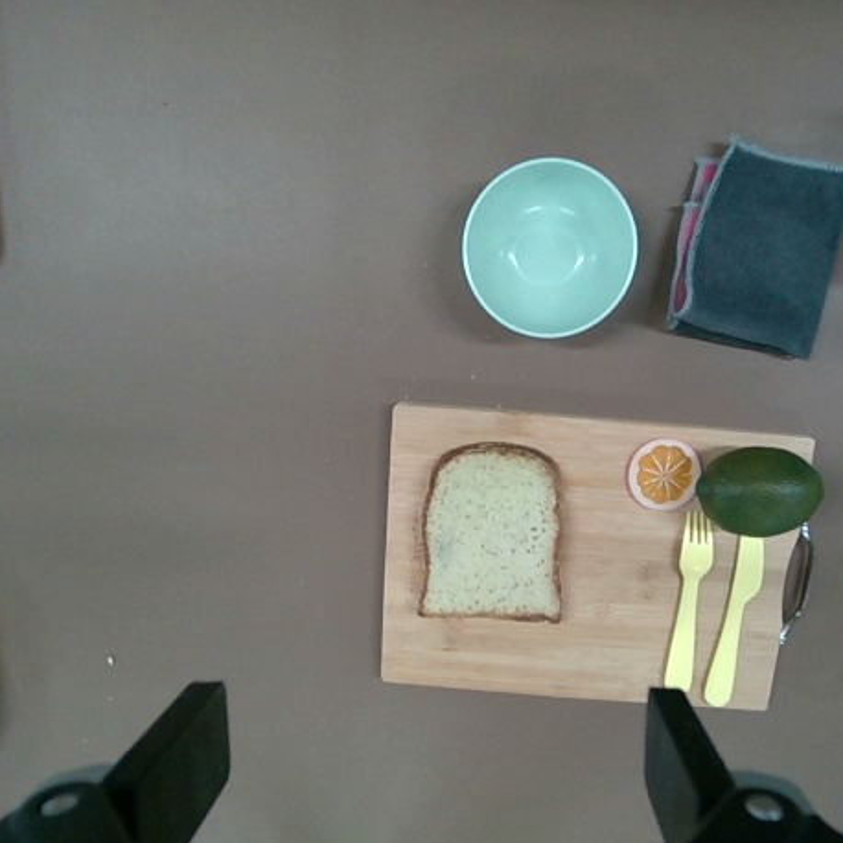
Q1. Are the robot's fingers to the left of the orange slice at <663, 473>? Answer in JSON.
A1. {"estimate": true}

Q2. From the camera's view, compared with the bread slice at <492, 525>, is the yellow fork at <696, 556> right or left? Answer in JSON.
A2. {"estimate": "right"}

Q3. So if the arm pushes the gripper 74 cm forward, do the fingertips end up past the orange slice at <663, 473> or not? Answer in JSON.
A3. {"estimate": true}

